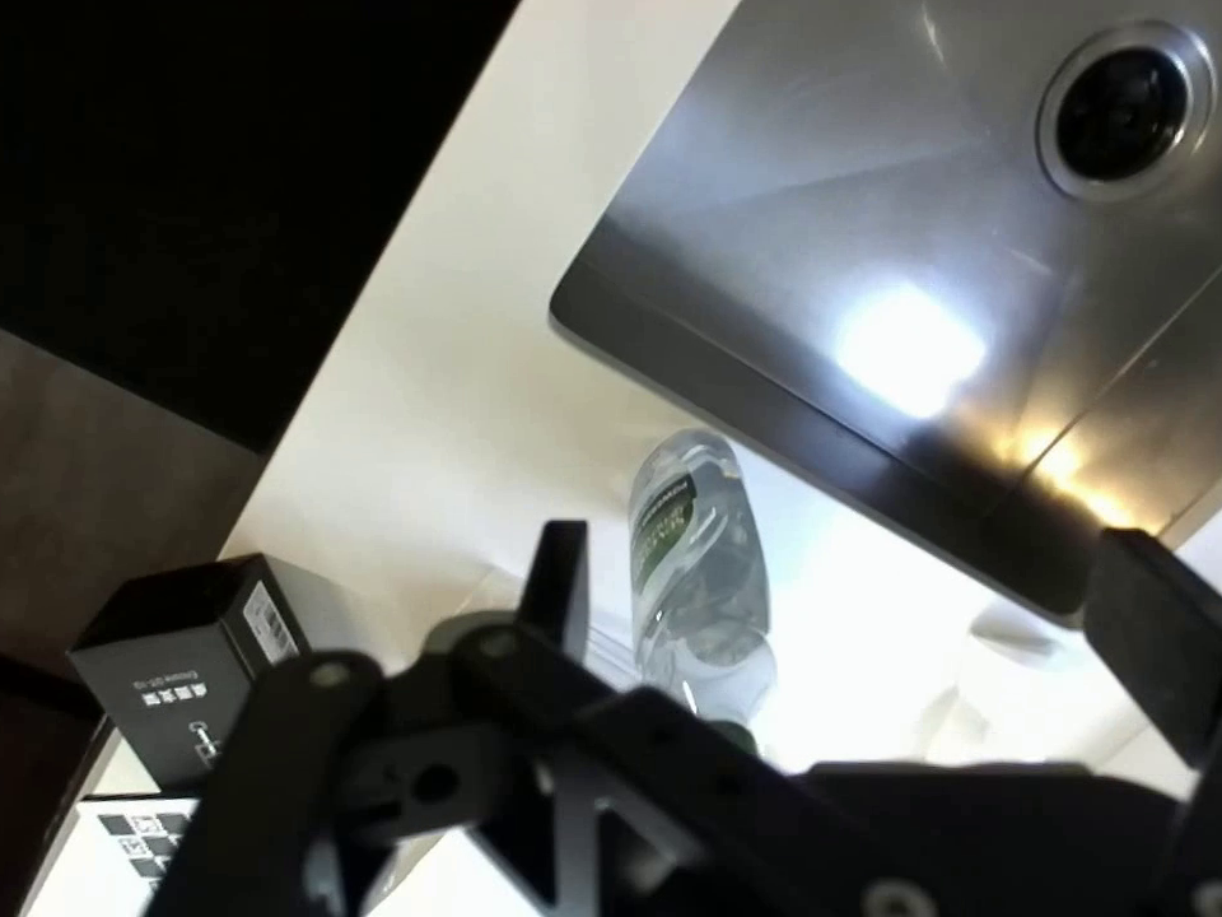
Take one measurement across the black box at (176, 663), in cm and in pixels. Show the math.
Physical size ~ 12.0 cm
Endpoints: (119, 731), (265, 559)
Size in the image = sqrt((265 - 119)**2 + (731 - 559)**2) = 226 px
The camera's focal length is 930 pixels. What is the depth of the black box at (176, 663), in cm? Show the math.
Depth = focal length * physical size / size in the image = 930 * 12.0 / 226 = 49.4 cm
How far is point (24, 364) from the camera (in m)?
1.379
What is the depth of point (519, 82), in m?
0.429
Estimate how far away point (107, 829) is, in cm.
56.1
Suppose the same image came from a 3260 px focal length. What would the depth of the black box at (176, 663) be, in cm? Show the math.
Depth = focal length * physical size / size in the image = 3260 * 12.0 / 226 = 173.1 cm
